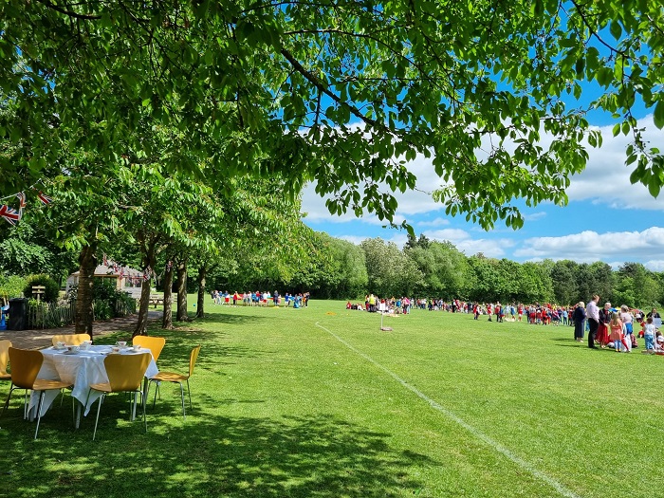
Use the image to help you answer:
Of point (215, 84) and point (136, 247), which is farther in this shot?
point (136, 247)

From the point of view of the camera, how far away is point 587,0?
4320 millimetres

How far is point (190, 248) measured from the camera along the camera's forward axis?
1753cm

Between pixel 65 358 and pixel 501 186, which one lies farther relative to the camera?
pixel 65 358

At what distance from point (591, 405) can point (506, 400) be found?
1.61 meters

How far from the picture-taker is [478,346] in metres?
19.1

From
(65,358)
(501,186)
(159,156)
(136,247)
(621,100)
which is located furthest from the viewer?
(136,247)

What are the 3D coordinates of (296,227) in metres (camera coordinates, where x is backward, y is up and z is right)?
(-16.62, 0.74, -1.21)

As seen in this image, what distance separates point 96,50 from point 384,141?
350cm

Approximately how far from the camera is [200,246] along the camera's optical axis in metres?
11.5

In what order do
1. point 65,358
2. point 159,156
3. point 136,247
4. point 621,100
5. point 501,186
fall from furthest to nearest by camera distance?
point 136,247, point 159,156, point 65,358, point 501,186, point 621,100

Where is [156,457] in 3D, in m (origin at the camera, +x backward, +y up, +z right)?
(-5.66, -2.41, -2.04)

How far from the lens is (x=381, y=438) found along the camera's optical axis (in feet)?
21.7

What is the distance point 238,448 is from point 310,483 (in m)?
1.37

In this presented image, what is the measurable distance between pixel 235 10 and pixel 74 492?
181 inches

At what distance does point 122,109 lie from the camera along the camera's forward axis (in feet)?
19.6

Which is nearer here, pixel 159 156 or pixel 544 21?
pixel 544 21

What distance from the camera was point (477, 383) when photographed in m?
10.9

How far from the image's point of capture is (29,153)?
6.85 m

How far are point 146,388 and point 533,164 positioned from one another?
20.3 feet

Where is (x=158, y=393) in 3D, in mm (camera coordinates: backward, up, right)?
(-8844, -2605, -3128)

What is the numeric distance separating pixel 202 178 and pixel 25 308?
17.2 m

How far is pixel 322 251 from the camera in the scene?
24.3 m
